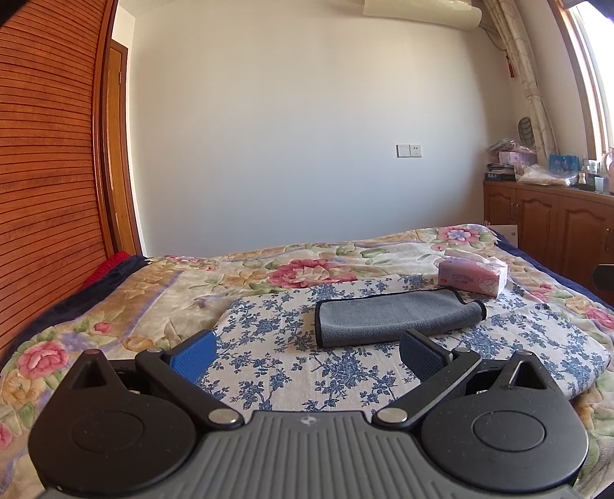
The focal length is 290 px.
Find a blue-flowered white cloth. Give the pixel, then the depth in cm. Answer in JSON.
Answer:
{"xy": [269, 346], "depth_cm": 46.1}

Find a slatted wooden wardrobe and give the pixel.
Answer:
[46, 192]

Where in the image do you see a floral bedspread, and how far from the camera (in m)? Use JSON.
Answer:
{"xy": [307, 265], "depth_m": 0.945}

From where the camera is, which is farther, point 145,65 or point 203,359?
point 145,65

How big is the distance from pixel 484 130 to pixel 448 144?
0.35 meters

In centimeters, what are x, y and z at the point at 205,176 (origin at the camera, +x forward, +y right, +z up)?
(174.6, -69.0, 59.2)

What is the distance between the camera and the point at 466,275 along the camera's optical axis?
56.6cm

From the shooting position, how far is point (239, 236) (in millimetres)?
1872

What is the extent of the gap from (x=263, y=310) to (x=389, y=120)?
63.13 inches

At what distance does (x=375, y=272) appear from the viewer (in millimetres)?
836

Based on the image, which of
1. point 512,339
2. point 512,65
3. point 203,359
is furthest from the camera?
point 512,65

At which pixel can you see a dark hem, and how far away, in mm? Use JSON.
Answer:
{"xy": [364, 344], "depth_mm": 435}

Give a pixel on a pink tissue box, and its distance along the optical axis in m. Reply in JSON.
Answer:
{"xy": [474, 276], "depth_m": 0.551}

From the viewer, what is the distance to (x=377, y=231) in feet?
6.11

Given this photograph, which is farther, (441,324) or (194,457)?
(441,324)

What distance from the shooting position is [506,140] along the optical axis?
4.677 feet

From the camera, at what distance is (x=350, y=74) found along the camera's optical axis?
1552 mm

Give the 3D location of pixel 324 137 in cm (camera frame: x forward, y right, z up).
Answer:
(168.6, 9.3, 81.7)

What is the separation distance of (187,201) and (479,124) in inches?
84.90

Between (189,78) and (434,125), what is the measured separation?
1717 mm

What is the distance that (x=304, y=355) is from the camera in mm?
428

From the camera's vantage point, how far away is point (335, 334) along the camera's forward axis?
43.2 centimetres
